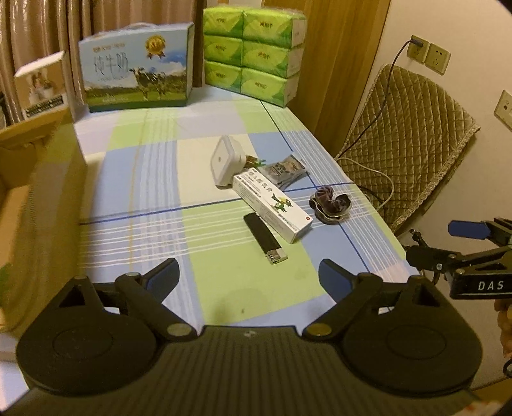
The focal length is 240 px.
gripper aperture needed for the small white box near [280, 211], in centimetres? Digits only. 4.6
What's the depth to the green box near [278, 61], in centimetres? Digits only. 50.0
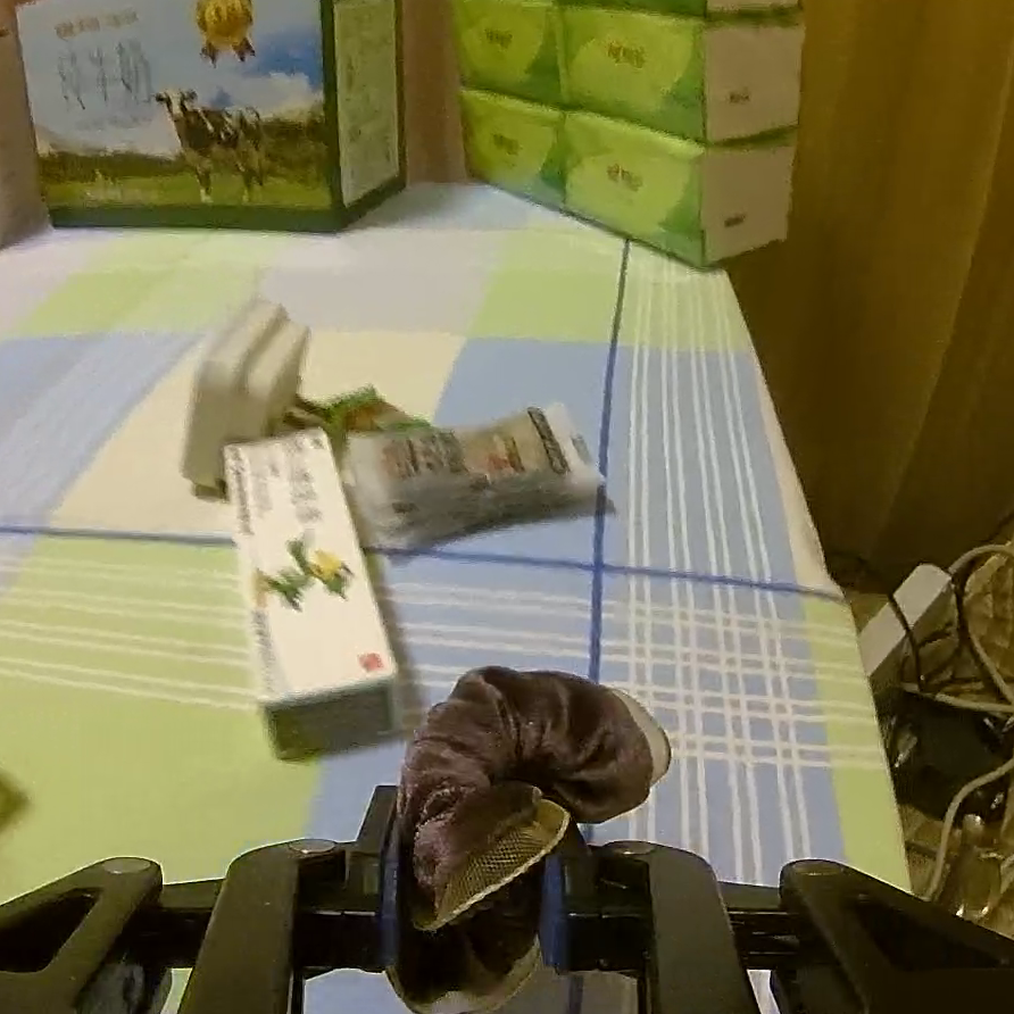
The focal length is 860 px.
What's the depth to the small white box near [326, 670], in centimetres? Digits only. 23.1
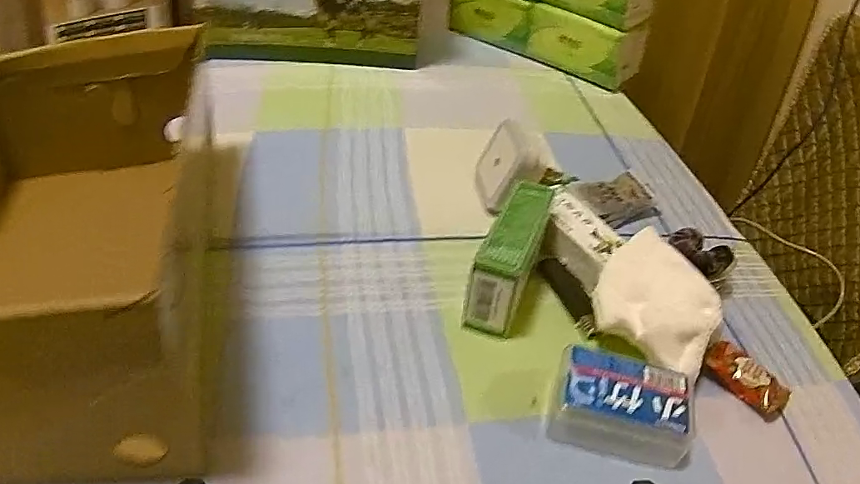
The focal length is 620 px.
What's the depth to the green box near [508, 254], in centimetres? Digits only. 38.0
